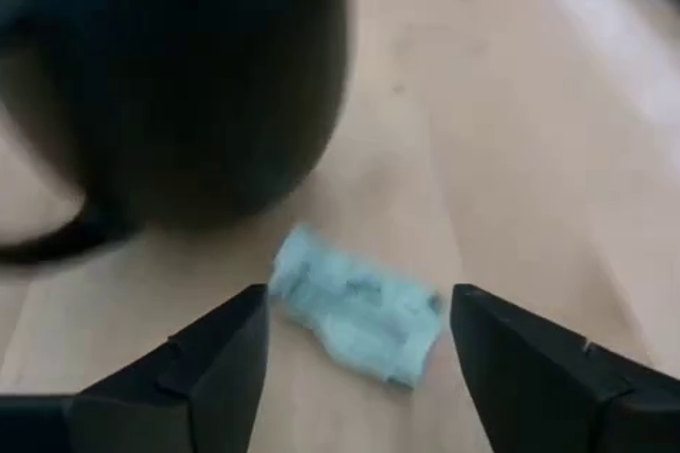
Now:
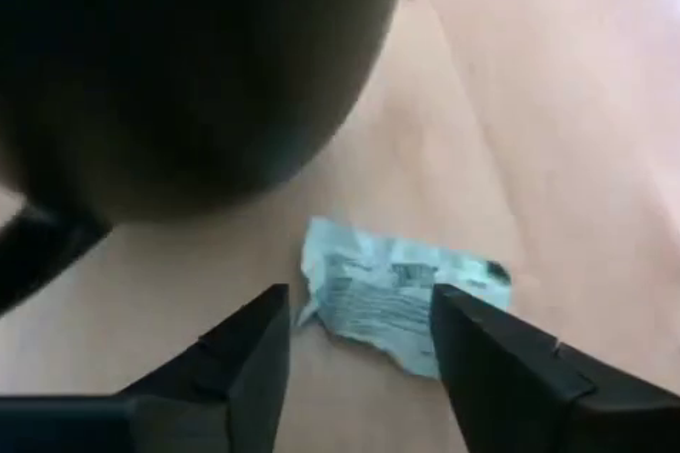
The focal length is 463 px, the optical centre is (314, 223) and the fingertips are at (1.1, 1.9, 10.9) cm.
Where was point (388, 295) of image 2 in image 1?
[350, 308]
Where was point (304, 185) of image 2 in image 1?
[291, 217]
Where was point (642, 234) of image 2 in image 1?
[575, 272]
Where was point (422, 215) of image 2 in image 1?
[384, 248]
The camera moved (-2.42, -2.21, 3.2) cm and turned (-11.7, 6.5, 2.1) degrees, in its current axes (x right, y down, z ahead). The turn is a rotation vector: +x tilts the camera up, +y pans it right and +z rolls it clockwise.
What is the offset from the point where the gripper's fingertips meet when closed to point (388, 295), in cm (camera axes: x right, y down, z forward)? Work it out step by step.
Same point in image 1: (350, 308)
Lens distortion: small
Without the rotation = (350, 308) rotated by (11.7, -6.5, -2.1) degrees = (298, 212)
Parallax in x = 298 − 388 = -90 px
Pixels from centre = 298 − 314 = -16 px
Depth = (focal length × move right − pixels from centre × move ahead) / parallax = (463 × (-2.42) − (-16) × 3.2) / (-90) = (-1120.46 − (-51.2)) / (-90) = -1069.26 / (-90) = 11.9 cm
Right of the camera = (x − centre x) × depth / focal length = (388 − 314) × 11.9 / 463 = 1.9 cm
Down from the camera = (y − centre y) × depth / focal length = (295 − 223) × 11.9 / 463 = 1.9 cm
From the fingertips = (right, down, depth) − fingertips = (1.9, 1.9, 11.9) − (1.1, 1.9, 10.9) = (0.8, 0.0, 1.0) cm
If I closed now, would that point be between the fingertips? maybe
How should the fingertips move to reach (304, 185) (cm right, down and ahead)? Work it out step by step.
Same point in image 1: (291, 217)
Lens distortion: small
Without the rotation = (291, 217) rotated by (11.7, -6.5, -2.1) degrees = (234, 122)
Parallax in x = 234 − 304 = -70 px
Pixels from centre = 234 − 314 = -80 px
Depth = (focal length × move right − pixels from centre × move ahead) / parallax = (463 × (-2.42) − (-80) × 3.2) / (-70) = (-1120.46 − (-256)) / (-70) = -864.46 / (-70) = 12.3 cm
Right of the camera = (x − centre x) × depth / focal length = (304 − 314) × 12.3 / 463 = -0.3 cm
Down from the camera = (y − centre y) × depth / focal length = (185 − 223) × 12.3 / 463 = -1.0 cm
From the fingertips = (right, down, depth) − fingertips = (-0.3, -1.0, 12.3) − (1.1, 1.9, 10.9) = (-1.4, -2.9, 1.4) cm
If I closed now, would that point be between the fingertips? no
